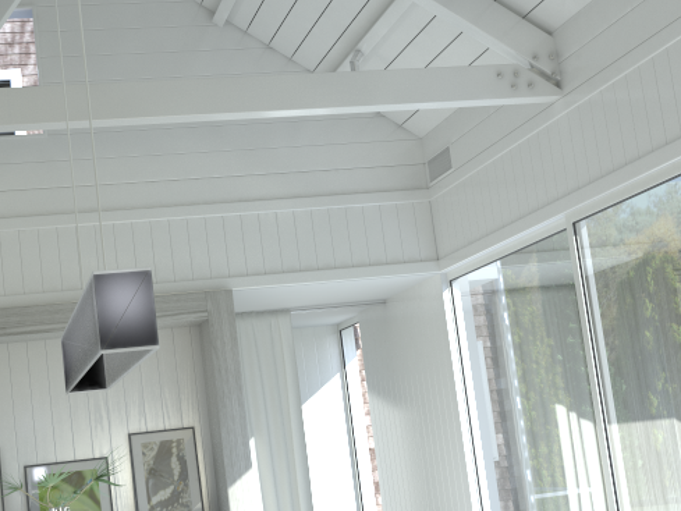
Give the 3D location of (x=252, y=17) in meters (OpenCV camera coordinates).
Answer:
(-0.65, -1.76, 9.11)

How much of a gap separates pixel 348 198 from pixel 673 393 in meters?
3.45

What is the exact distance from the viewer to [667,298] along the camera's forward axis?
654 cm

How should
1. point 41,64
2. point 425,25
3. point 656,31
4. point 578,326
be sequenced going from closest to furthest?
1. point 656,31
2. point 578,326
3. point 425,25
4. point 41,64

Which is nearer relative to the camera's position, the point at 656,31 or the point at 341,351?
the point at 656,31

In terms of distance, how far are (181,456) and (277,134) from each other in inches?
99.1

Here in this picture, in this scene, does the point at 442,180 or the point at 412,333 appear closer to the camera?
the point at 442,180

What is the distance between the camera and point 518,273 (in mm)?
8314

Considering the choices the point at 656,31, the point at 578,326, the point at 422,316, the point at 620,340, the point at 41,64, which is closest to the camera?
the point at 656,31

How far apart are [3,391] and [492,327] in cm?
354

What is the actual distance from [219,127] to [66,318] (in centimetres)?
185

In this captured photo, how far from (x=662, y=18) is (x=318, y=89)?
1.86 meters

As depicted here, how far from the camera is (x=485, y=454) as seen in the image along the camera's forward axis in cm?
907

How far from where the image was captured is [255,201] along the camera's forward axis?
9.14 m

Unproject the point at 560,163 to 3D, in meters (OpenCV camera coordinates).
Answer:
(1.31, -0.55, 7.49)

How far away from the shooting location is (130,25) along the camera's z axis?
360 inches

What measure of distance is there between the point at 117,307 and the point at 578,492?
443cm

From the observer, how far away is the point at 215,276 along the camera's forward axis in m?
8.97

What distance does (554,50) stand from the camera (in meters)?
7.43

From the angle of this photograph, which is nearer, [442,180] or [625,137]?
[625,137]

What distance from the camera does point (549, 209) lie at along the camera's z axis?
7649 millimetres

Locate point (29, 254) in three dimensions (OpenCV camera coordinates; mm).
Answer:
(-2216, -11, 8618)

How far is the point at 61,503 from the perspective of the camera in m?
8.40
